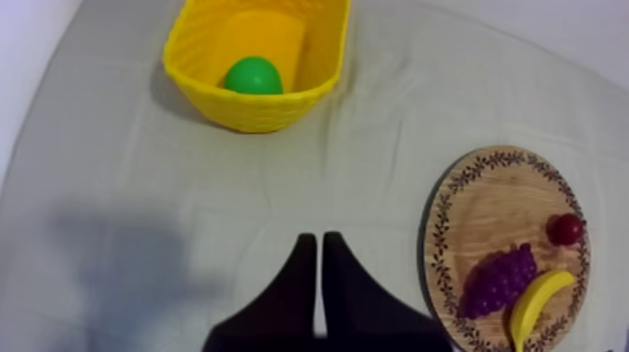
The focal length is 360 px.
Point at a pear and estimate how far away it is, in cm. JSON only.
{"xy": [254, 78], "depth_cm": 41.5}
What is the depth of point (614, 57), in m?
0.554
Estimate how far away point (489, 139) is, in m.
0.515
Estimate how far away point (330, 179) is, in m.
0.459
